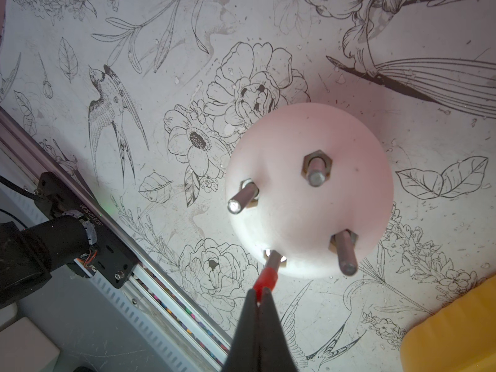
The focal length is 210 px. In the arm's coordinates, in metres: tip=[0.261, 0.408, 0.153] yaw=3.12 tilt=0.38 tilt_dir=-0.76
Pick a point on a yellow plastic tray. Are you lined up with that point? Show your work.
Yellow plastic tray: at (495, 331)
Spot straight below the gripper: (272, 264)
Error right in the picture ~ 0.153 m
Error up in the picture ~ -0.063 m
Picture right, in the arm's axes = (cos(yaw), sin(yaw)) = (cos(3.12), sin(3.12)) = (-1.000, 0.022)
Picture up, in the arm's axes = (-sin(yaw), cos(yaw)) = (-0.022, -1.000)
Move = error right * picture right + error up * picture up = 0.153 * (-1.000, 0.022) + (-0.063) * (-0.022, -1.000) = (-0.152, 0.066) m
New position = tip + move = (0.261, 0.408) + (-0.152, 0.066) = (0.109, 0.474) m
Length of the move = sqrt((-0.152)**2 + 0.066**2) = 0.166 m
Lined up (within 0.02 m)? 0.166 >= 0.02, so no
